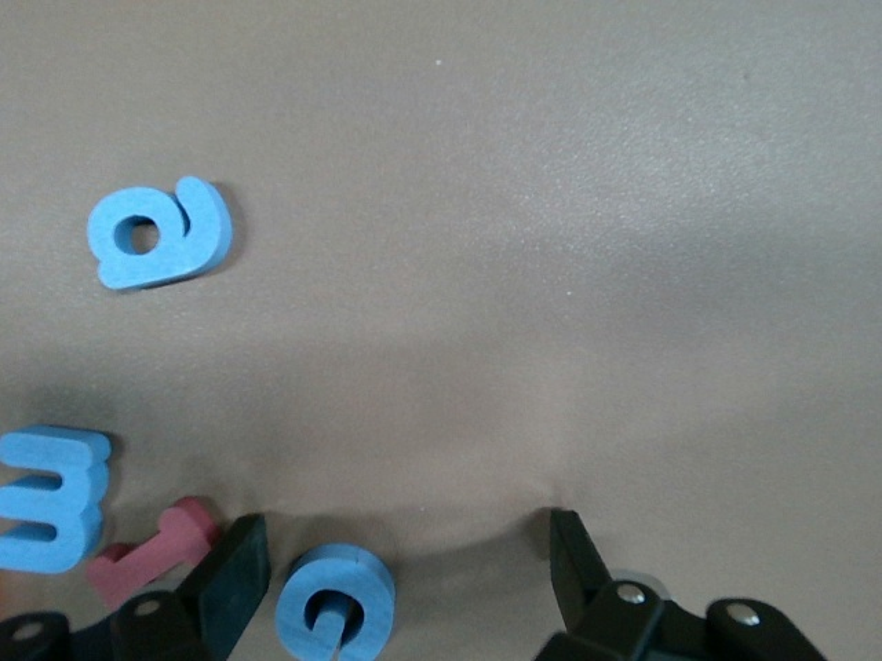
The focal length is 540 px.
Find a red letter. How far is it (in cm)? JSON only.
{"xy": [152, 544], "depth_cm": 13.9}
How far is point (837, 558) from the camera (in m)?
0.15
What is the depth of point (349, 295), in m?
0.14
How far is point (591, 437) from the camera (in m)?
0.15
